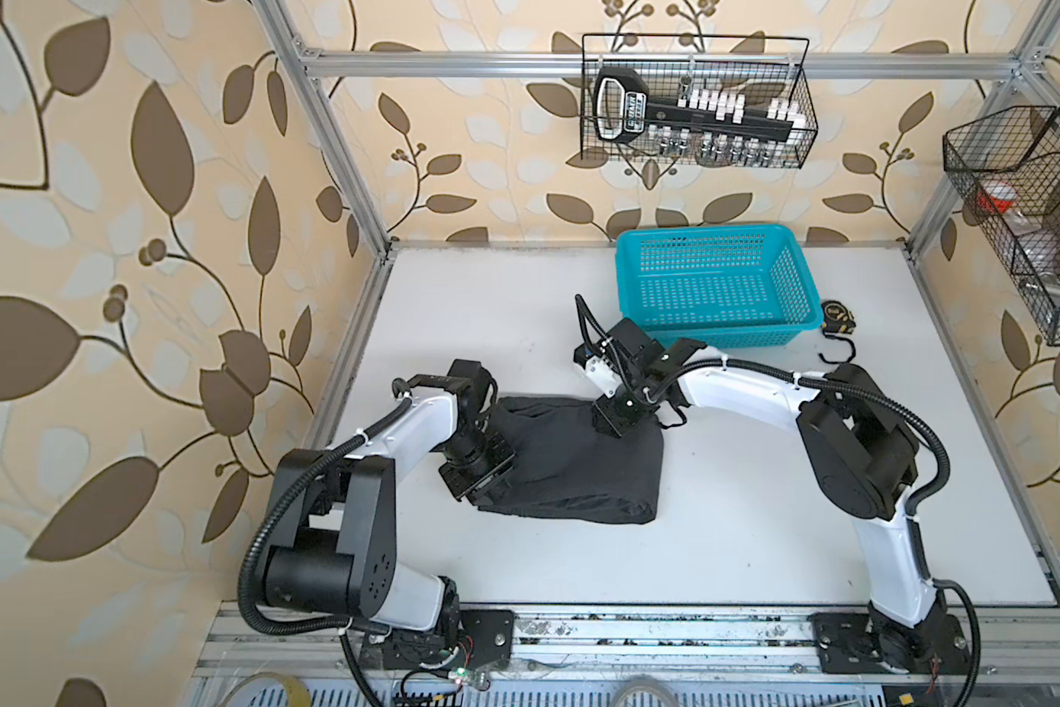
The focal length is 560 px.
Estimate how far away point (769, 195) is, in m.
1.167
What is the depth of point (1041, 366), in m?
0.921
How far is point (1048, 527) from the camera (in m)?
0.895
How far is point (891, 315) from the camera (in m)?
1.110
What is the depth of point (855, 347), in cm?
105.8
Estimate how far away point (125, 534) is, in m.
0.632
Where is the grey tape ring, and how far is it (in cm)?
(639, 679), 73.7 cm
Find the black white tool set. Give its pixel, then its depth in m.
(623, 111), 0.866 m
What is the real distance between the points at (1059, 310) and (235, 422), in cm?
109.9
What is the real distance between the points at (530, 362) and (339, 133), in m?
0.555
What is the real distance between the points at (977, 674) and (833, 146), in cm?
84.4
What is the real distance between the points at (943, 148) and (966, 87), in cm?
19.7
